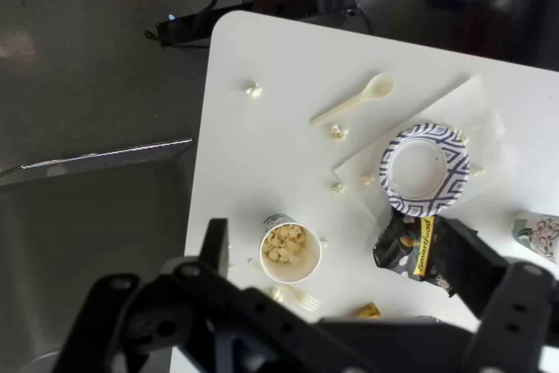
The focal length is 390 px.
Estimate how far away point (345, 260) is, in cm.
66.8
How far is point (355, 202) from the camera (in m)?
0.650
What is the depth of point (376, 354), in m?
0.085
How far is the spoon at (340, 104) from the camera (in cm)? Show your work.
Physical span ≈ 14.6 cm
Opposite edges: (310, 120), (391, 80)
Span in the image = √((391 - 310)² + (120 - 80)²) = 90 px
Distance from the camera = focal length × physical span / span in the image = 390 × 14.6 / 90 = 63.3 cm
